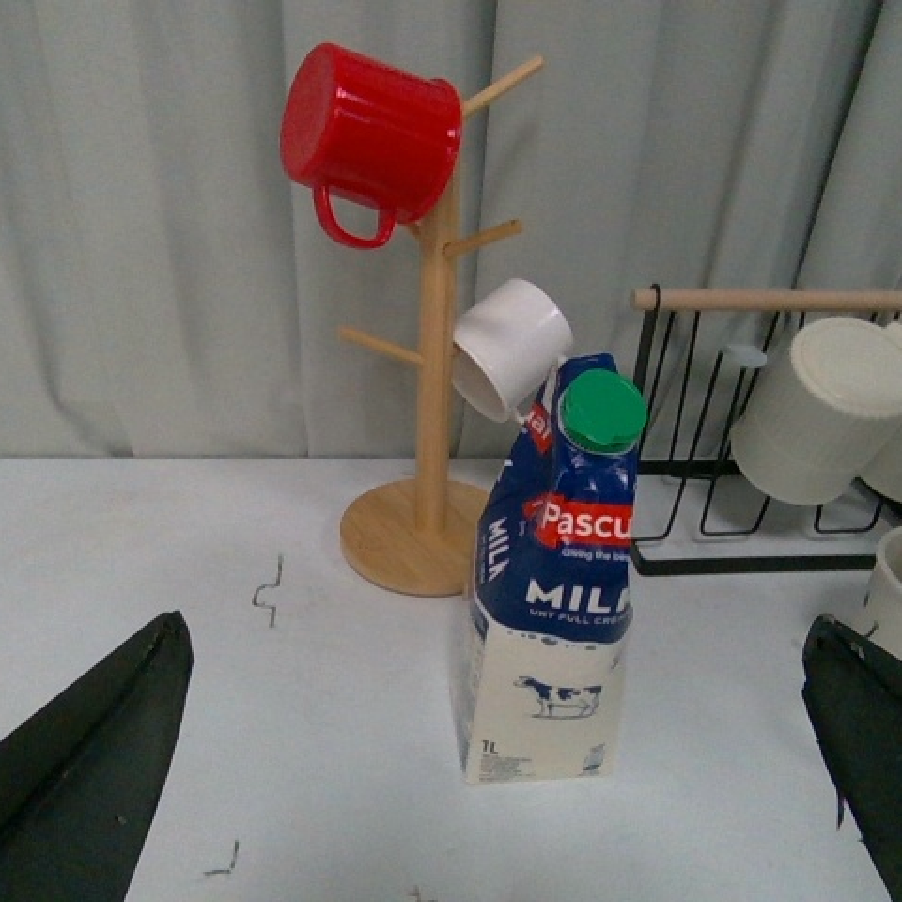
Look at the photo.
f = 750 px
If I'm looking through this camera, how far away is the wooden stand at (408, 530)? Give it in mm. 526mm
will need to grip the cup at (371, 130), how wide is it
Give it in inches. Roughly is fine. 3in
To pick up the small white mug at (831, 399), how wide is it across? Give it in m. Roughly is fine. 0.08m
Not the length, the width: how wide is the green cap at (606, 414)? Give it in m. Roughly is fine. 0.03m
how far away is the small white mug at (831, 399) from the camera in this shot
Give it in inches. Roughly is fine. 16in
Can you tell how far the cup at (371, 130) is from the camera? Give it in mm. 350mm
